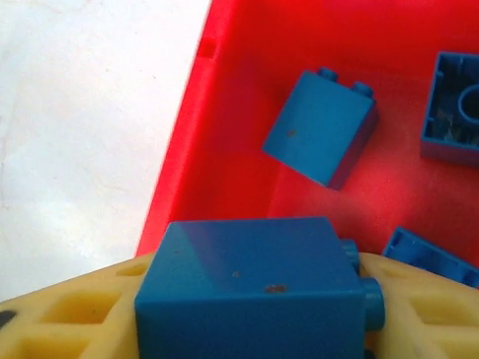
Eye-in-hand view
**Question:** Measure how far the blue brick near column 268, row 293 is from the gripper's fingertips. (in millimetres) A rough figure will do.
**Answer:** About 32 millimeters.

